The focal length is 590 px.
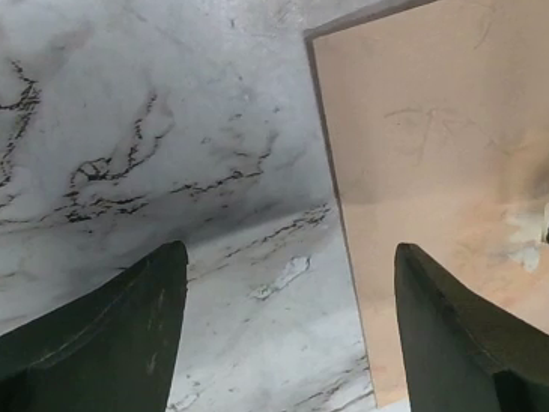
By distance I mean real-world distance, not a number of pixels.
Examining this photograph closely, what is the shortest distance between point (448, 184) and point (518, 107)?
0.100 ft

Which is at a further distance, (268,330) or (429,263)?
(268,330)

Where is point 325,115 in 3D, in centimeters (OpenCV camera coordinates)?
(1.3, -2.3, 14.9)

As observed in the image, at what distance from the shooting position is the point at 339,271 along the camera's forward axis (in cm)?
18.3

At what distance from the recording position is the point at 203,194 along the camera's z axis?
0.485ft

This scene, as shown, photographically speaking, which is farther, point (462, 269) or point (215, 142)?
point (462, 269)

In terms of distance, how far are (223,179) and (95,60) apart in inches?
1.68

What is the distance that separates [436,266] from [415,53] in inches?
2.31

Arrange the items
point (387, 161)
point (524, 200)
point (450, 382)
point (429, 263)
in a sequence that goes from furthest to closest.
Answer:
point (524, 200)
point (387, 161)
point (429, 263)
point (450, 382)

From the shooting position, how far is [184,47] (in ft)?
0.412

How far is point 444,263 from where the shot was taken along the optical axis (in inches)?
7.67

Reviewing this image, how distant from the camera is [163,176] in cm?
14.0

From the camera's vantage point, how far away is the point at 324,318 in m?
0.192

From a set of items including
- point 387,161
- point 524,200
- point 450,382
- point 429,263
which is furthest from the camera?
point 524,200

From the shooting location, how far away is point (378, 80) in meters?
0.149

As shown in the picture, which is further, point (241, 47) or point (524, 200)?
point (524, 200)

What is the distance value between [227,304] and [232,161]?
47 millimetres

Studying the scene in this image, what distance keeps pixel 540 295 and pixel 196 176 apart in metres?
0.159

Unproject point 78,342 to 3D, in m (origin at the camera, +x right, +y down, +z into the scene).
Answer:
(-0.028, 0.019, 0.087)

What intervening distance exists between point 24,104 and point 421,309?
3.42 inches

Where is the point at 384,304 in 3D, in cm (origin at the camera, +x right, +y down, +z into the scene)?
(3.7, 3.3, 19.9)

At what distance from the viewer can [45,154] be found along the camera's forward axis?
127 millimetres

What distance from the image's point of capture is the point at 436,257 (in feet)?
0.630
